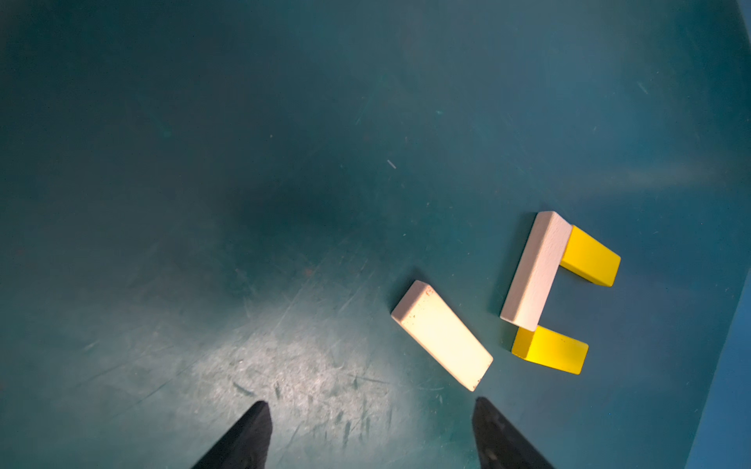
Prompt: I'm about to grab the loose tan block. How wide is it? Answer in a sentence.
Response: It's about 1.2 inches across.

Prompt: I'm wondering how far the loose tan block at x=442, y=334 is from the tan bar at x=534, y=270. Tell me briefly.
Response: approx 3.5 inches

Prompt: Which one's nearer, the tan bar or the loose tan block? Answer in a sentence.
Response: The loose tan block sits closer.

